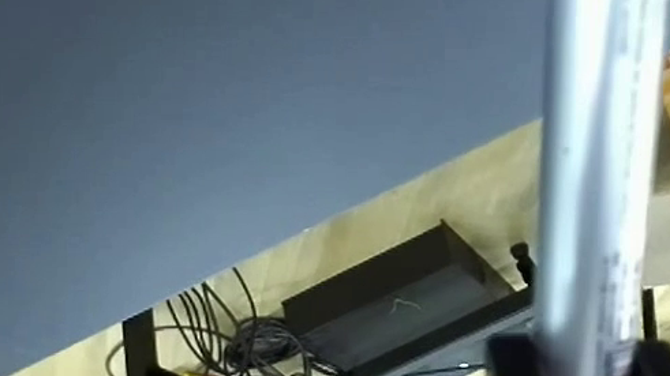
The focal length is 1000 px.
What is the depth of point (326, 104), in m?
0.333
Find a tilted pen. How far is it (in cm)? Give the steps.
Location: (607, 126)
Edge pixels: (544, 125), (654, 132)
Apparent size = sqrt((654 - 544)^2 + (132 - 125)^2) = 110 px
Physical size ≈ 1.6 cm
Distance = focal length * physical size / apparent size = 1000 * 1.6 / 110 = 14.5 cm
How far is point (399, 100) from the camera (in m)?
0.339
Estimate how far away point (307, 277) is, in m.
1.826
